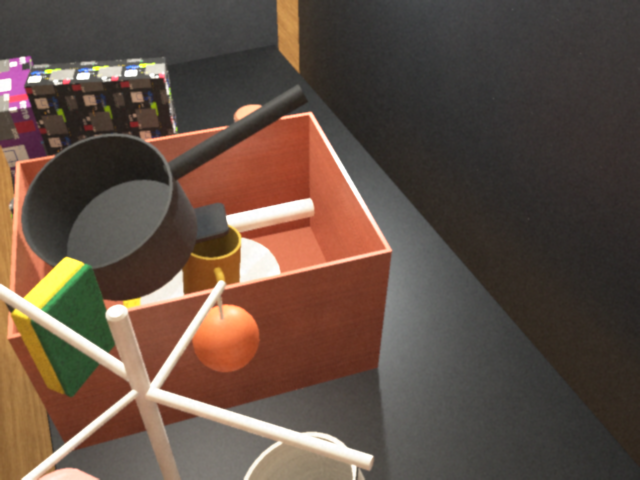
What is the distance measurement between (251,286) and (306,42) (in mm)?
1025

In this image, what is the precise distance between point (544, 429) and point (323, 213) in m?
0.420

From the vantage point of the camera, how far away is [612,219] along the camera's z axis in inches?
30.31

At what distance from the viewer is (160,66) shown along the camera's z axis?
0.848 meters

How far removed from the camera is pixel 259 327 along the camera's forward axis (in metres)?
0.708

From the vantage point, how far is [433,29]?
1012 millimetres

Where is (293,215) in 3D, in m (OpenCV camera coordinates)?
(-0.037, -0.034, 0.868)

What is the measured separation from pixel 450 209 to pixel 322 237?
279mm

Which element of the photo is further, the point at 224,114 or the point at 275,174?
the point at 224,114

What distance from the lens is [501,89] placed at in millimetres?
896

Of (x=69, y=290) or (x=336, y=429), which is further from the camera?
(x=336, y=429)

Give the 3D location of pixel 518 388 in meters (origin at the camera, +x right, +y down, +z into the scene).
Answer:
(0.261, 0.195, 0.820)

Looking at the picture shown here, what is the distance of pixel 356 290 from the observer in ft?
2.356

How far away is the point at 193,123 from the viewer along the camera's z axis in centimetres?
127.5

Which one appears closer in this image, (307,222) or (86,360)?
(86,360)

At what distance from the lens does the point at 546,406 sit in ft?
2.627

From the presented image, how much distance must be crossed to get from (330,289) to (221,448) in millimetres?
243
